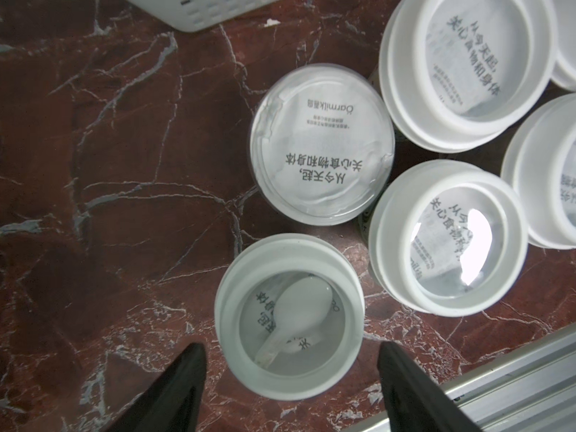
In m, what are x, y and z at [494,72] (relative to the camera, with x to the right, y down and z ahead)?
(0.095, -0.062, 0.109)

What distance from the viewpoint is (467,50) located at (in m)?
0.106

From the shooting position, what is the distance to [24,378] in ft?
0.593

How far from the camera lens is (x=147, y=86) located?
0.160 meters

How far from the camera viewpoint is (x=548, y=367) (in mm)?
214

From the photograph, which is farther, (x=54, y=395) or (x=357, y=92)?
(x=54, y=395)

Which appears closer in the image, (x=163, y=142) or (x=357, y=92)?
(x=357, y=92)

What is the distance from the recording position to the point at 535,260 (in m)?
0.201

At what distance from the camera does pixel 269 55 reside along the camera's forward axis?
0.537 feet

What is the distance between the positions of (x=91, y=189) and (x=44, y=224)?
0.129ft

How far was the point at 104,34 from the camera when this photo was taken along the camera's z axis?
15.4 centimetres

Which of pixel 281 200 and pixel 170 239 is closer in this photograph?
pixel 281 200

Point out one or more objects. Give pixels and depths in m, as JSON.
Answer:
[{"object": "counter", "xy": [96, 187], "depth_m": 0.167}]

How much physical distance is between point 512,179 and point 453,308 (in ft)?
0.217

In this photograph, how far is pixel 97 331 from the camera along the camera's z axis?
18.0 centimetres

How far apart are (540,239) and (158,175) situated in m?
0.226

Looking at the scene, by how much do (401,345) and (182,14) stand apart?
27.4cm

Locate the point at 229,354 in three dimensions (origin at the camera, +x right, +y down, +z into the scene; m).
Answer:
(-0.024, 0.055, 0.102)
